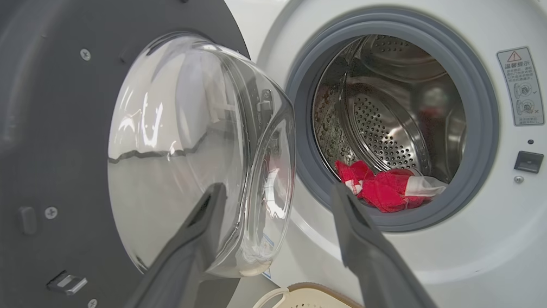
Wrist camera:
Operator: Could you estimate how far point (471, 105) is from the camera?
A. 31 centimetres
B. 67 centimetres
C. 14 centimetres
Robot: A
Operator: Tell me the distance from the camera to the clothes at (383, 189).
A. 81 centimetres
B. 48 centimetres
C. 28 centimetres
D. 138 centimetres
Robot: B
Operator: Pick the farther one: point (470, 233) or point (8, 292).
A. point (470, 233)
B. point (8, 292)
Robot: A
Operator: Point (43, 283) is how far from the camera?
A. 15 centimetres
B. 10 centimetres
C. 7 centimetres
D. 5 centimetres
Robot: A
Operator: distance from camera to point (415, 107)?
A. 227 centimetres
B. 412 centimetres
C. 125 centimetres
D. 69 centimetres
Robot: D
Operator: Work out how far point (478, 46) is from the camera's viewpoint.
A. 29 centimetres
B. 50 centimetres
C. 17 centimetres
D. 85 centimetres
Robot: A
Operator: Estimate the distance between the camera and point (87, 32).
A. 4 centimetres
B. 18 centimetres
C. 9 centimetres
Robot: B
Operator: Give the 3D distance separating point (87, 32) and the clothes at (383, 189).
A. 91 centimetres
B. 46 centimetres
C. 23 centimetres
Robot: B
